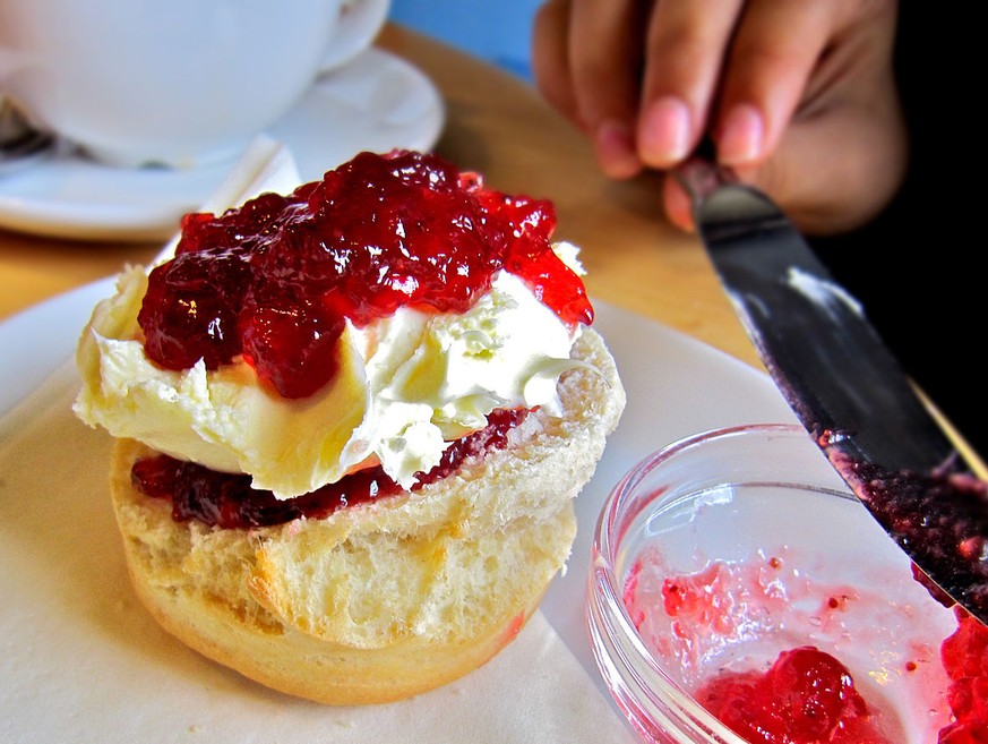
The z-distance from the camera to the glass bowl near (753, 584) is 9 in.
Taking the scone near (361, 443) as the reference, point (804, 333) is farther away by 3 in.
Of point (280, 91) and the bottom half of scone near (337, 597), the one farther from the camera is point (280, 91).
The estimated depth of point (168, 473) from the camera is 8 in.
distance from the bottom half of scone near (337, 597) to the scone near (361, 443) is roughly 1 in
